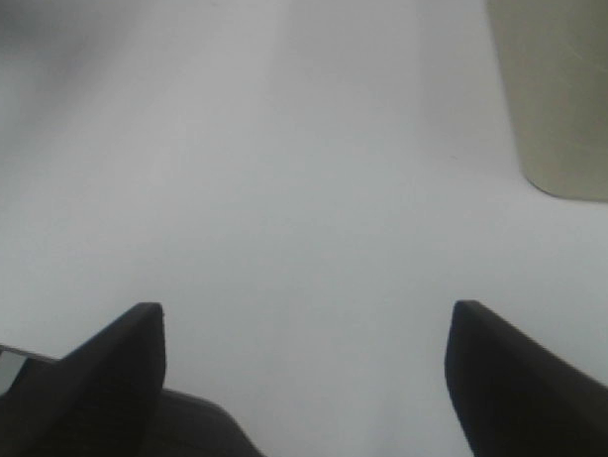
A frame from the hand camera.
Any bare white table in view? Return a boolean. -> True
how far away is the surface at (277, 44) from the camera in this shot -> 53.4 cm
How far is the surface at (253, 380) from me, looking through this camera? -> 34.0 cm
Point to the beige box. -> (557, 87)
